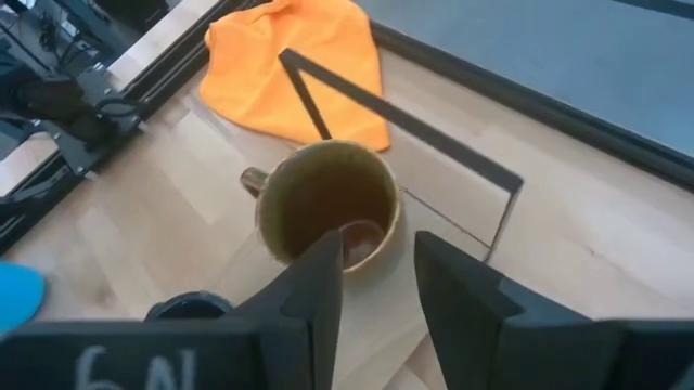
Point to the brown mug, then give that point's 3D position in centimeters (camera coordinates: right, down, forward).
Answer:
[324, 206], at (-1.8, 0.9, 30.3)

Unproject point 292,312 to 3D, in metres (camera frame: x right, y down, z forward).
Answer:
(-0.009, 0.020, 0.061)

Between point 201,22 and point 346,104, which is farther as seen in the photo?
point 201,22

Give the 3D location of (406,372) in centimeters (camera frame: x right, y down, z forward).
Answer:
(5.4, 16.1, 32.0)

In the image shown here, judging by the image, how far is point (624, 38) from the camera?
1399 mm

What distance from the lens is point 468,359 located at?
0.231 ft

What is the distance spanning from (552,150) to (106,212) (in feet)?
1.921

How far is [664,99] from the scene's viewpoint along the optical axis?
4.131 ft

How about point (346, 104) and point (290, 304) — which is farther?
point (346, 104)

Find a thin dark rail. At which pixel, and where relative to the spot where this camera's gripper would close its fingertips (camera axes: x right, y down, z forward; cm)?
(401, 119), offset (2.4, -6.6, 11.0)

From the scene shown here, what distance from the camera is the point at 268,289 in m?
0.069

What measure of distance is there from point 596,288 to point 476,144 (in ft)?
0.597

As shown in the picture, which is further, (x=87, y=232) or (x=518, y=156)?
(x=87, y=232)

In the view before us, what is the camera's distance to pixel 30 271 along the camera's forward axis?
1.521 feet

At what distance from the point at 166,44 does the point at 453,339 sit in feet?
2.409

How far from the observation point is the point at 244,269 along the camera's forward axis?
0.361 metres

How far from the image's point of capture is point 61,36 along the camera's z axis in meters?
2.234

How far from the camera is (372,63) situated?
0.488 m

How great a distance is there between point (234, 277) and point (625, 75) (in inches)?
63.88
